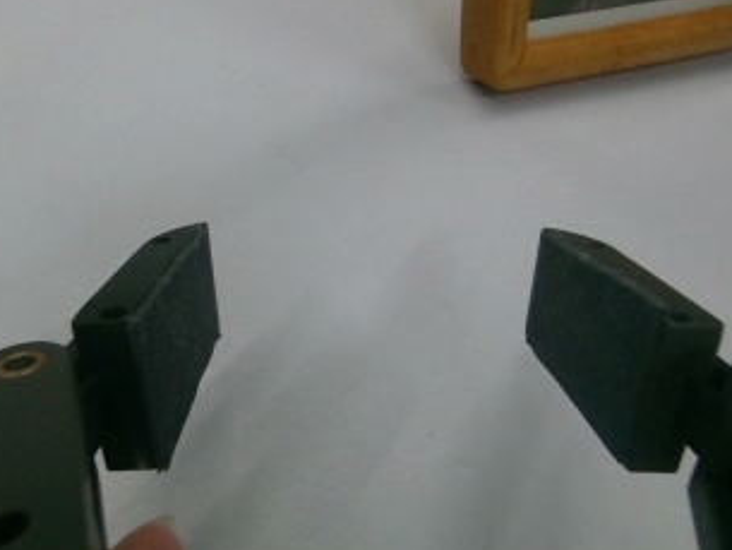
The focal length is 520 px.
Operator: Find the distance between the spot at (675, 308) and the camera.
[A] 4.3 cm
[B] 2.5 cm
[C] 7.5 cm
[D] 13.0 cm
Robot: C
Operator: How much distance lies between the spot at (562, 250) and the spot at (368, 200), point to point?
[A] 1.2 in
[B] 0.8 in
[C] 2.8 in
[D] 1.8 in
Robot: C
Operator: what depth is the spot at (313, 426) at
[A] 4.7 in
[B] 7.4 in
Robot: A
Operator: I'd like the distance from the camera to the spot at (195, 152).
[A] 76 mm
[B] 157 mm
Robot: B
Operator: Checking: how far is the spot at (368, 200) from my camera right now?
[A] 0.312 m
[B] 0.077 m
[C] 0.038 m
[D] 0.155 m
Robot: D
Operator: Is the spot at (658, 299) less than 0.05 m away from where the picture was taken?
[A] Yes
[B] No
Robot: B
